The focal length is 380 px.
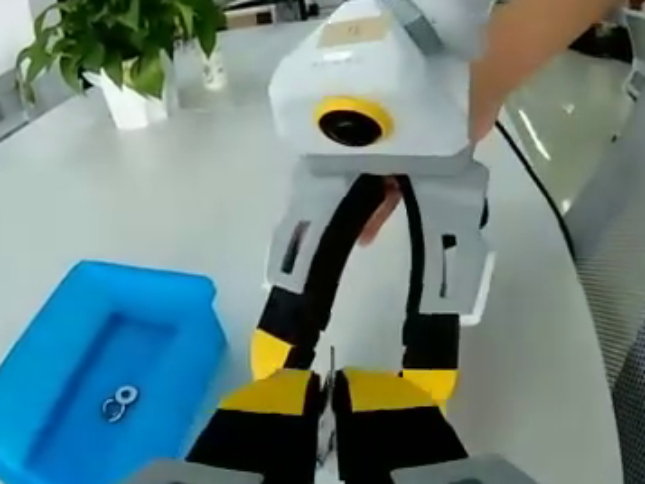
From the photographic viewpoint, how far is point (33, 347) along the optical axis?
19.2 cm

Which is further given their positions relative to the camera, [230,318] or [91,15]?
[91,15]

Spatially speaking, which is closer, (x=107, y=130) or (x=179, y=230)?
(x=179, y=230)

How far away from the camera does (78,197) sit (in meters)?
0.431

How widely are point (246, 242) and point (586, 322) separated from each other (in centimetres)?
27.7

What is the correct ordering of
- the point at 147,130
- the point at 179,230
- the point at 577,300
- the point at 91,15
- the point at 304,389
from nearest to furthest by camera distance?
the point at 304,389, the point at 577,300, the point at 179,230, the point at 91,15, the point at 147,130

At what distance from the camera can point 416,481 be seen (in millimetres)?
57

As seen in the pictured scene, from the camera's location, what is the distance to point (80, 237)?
35.8 centimetres

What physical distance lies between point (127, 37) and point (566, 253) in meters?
0.616

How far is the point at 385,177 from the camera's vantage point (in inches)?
7.03

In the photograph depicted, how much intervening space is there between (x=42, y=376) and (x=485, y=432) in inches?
10.79

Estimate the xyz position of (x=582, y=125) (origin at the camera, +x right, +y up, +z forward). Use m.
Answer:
(1.884, 0.784, 2.193)

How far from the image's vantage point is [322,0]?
5.001m

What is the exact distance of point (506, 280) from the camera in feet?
0.845

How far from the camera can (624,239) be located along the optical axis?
0.234m

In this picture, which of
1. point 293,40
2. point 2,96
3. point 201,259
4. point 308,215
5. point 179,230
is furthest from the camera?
point 2,96

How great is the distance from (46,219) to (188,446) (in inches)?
14.73

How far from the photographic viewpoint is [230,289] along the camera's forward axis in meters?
0.285

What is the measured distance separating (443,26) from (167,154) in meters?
0.468

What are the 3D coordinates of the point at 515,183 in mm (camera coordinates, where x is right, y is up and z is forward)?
(197, 56, 350)

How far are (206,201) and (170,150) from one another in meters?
0.173

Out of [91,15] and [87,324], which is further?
[91,15]

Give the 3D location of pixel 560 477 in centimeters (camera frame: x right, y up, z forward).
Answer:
(12.3, -12.9, 14.3)
